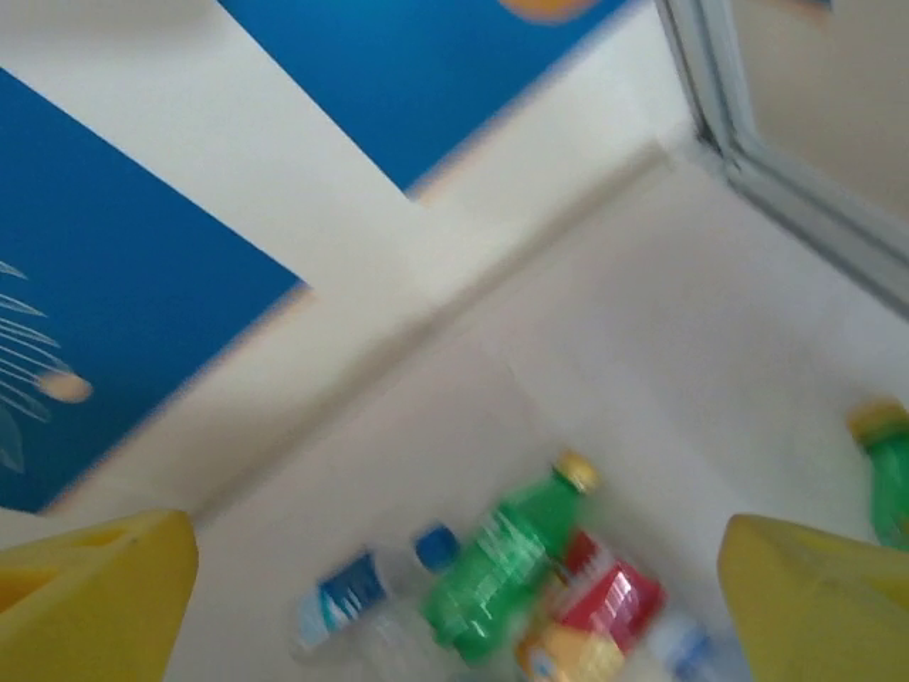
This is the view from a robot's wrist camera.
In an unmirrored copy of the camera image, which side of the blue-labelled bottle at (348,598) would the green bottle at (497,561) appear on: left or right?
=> right
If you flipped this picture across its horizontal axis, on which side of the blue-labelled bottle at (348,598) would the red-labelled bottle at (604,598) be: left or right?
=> right
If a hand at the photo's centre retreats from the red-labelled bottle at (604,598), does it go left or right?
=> left
